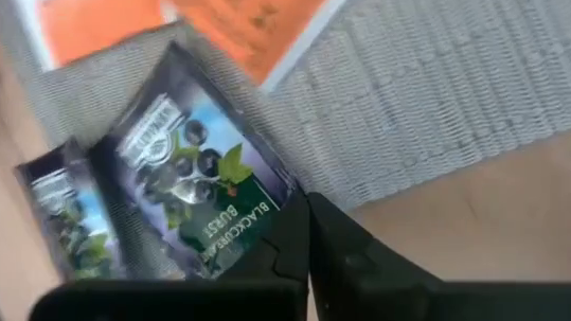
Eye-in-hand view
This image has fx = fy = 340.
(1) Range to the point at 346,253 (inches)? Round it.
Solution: About 3 in.
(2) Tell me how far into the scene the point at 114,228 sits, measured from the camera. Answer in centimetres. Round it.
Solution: About 13 cm.
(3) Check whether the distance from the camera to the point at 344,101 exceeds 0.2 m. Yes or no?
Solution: No.
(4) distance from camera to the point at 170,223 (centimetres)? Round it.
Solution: About 12 cm.
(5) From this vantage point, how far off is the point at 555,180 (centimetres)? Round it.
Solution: About 8 cm.
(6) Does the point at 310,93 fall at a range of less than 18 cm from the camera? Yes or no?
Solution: Yes.
